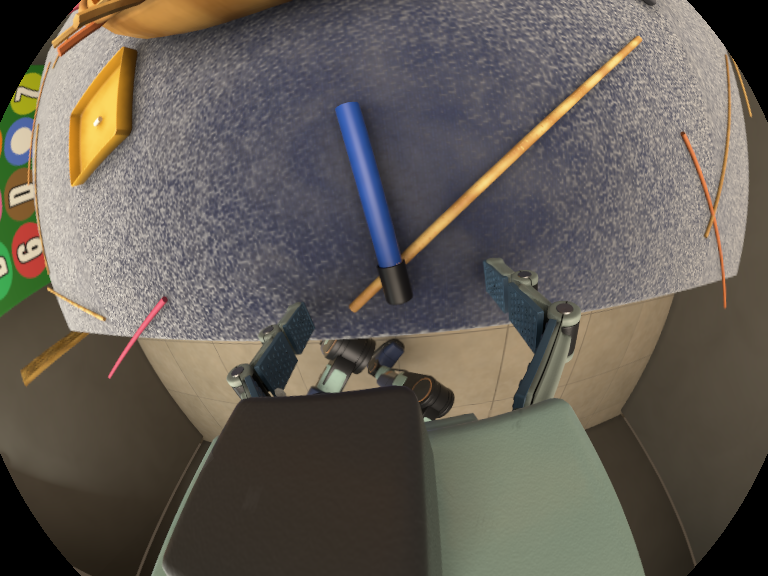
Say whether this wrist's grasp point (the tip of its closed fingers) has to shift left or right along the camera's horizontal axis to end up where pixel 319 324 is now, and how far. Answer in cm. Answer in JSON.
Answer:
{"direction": "left", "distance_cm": 6.2}

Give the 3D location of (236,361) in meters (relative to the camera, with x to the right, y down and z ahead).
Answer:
(-0.810, 0.404, 1.181)

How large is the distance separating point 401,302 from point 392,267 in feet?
0.085

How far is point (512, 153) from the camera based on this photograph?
13.8cm

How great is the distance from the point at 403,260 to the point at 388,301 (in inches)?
1.21

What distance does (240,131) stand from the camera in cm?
14.3

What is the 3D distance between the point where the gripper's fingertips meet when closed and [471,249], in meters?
0.067

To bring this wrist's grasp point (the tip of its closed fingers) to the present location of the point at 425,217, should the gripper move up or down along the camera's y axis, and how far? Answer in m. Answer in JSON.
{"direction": "up", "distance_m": 0.056}

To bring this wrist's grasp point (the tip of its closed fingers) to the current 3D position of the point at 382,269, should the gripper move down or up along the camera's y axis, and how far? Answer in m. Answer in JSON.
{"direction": "up", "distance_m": 0.020}

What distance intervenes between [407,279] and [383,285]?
0.017 metres

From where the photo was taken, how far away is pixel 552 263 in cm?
17.5

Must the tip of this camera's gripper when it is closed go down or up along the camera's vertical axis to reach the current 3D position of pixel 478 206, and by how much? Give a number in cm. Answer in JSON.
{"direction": "up", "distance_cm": 6.5}

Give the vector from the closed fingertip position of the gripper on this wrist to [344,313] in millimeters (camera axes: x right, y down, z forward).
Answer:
(-39, 13, 30)

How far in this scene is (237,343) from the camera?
112.5 centimetres

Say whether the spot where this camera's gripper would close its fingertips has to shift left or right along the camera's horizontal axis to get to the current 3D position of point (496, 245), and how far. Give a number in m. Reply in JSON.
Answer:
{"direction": "right", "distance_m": 0.077}

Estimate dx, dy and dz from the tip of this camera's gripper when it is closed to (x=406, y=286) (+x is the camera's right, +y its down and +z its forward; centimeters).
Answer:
(0.8, -0.9, -0.1)

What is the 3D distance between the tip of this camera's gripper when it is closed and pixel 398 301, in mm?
3

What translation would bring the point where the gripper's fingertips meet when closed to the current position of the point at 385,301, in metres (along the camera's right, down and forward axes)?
(-0.006, 0.003, 0.024)

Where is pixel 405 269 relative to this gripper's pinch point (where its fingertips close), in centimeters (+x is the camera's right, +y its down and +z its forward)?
(0.8, -2.0, -0.3)

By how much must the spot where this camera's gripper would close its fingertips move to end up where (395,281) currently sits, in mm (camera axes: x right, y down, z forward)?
(1, -12, -5)
